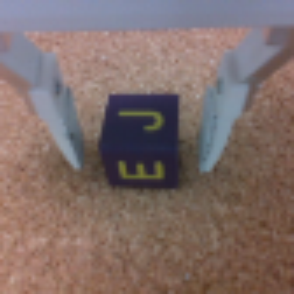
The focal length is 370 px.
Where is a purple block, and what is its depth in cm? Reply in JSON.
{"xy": [138, 141], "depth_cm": 17.0}
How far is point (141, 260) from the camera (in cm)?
17.3
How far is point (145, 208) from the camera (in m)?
0.189
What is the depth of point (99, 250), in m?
0.178
